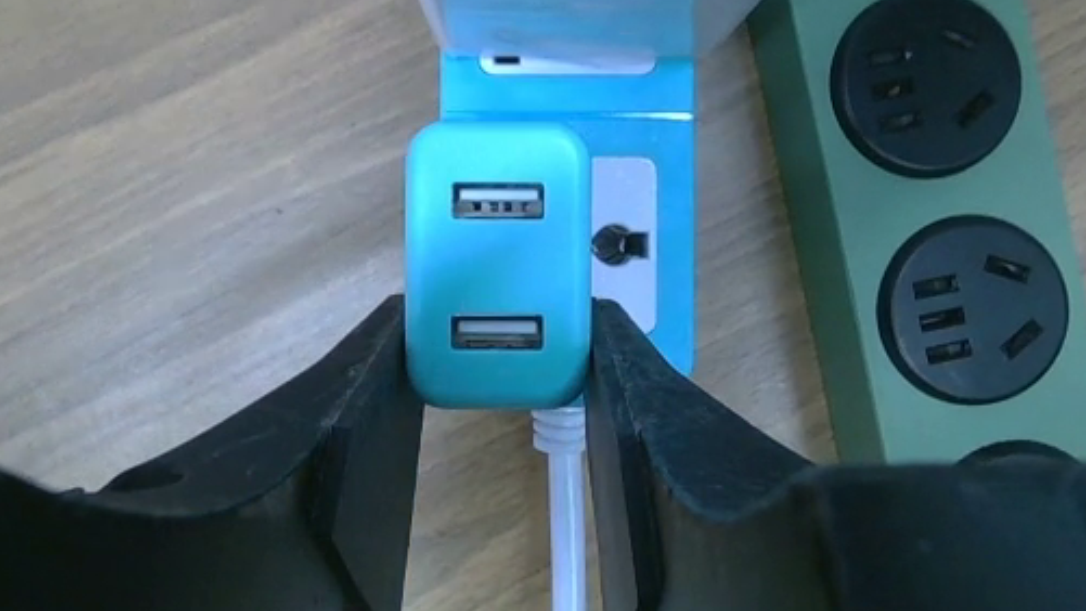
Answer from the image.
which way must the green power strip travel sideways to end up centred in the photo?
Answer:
left
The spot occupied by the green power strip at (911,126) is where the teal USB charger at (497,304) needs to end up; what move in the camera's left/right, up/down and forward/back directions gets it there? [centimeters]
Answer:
right 7.7 cm, then up 2.9 cm, then forward 4.7 cm
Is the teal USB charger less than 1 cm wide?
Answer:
no
